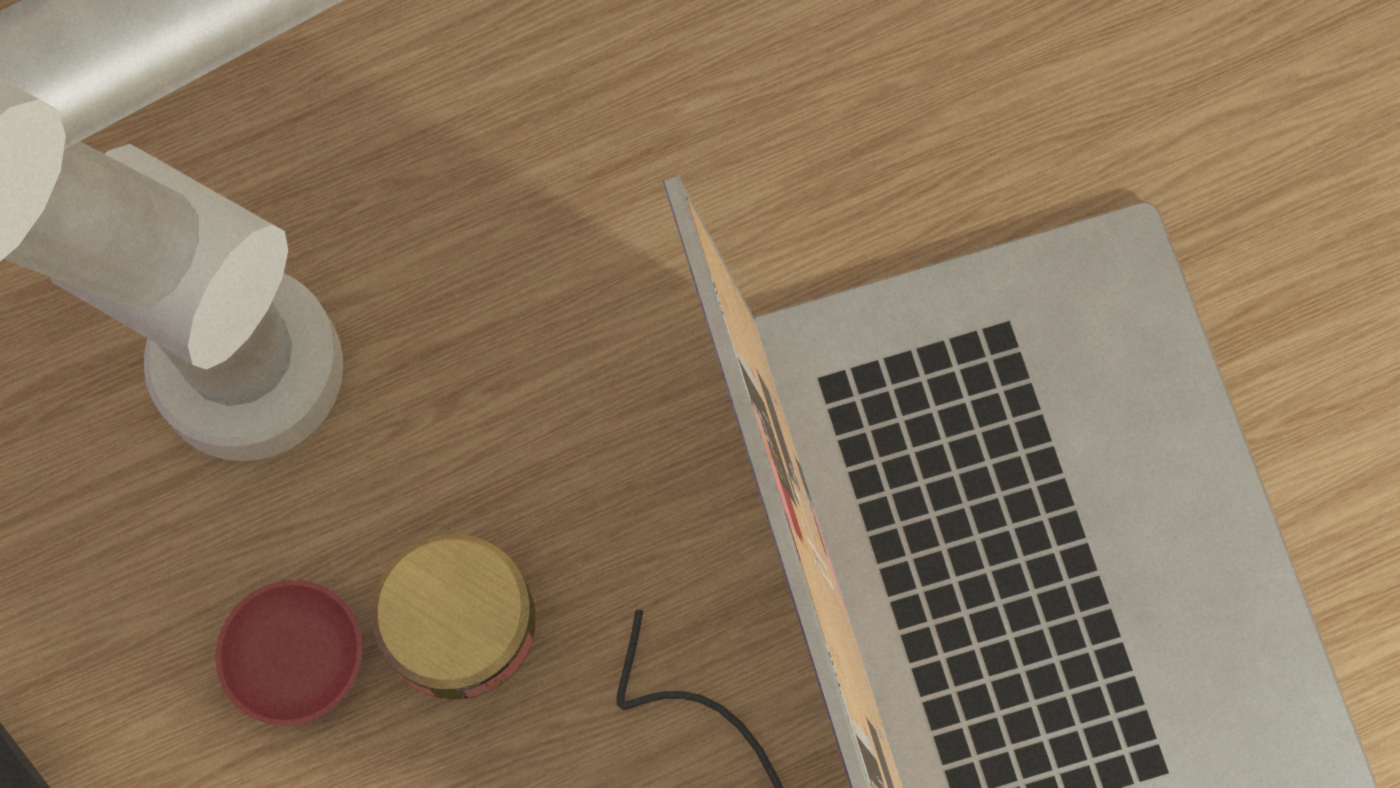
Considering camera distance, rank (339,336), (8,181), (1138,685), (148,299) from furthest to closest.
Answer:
(339,336) > (1138,685) > (148,299) > (8,181)

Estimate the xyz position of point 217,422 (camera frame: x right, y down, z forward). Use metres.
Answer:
(-0.265, 0.016, 1.446)

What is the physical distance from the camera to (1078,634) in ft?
4.578

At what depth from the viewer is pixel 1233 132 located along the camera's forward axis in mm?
1495

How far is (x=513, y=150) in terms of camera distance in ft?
5.000

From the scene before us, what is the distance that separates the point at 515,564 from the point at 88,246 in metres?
0.333

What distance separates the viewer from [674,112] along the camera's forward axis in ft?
5.000

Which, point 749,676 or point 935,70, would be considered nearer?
point 749,676

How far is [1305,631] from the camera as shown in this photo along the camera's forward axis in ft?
4.554

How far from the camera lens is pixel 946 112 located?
1.512 metres

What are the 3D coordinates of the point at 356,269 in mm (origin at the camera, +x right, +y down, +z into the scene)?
(-197, -71, 1507)

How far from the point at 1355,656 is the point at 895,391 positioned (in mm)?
283

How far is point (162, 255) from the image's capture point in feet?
4.078

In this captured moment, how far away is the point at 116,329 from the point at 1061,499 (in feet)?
1.784

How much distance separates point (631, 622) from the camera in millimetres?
1429

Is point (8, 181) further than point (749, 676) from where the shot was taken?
No

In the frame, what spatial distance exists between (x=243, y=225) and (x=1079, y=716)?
0.500 metres
